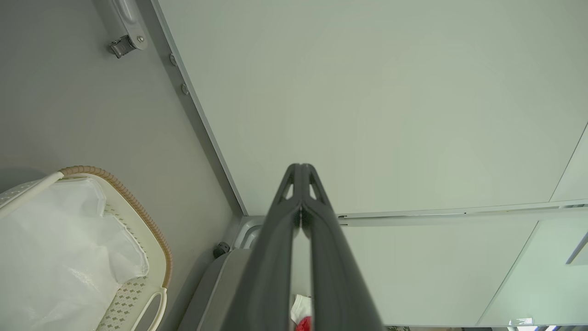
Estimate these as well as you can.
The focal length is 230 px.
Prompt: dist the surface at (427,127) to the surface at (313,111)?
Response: ~33.8 cm

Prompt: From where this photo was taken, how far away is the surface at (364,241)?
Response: ~97.0 cm

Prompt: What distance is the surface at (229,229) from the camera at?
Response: ~96.3 cm

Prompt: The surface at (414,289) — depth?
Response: ~113.6 cm

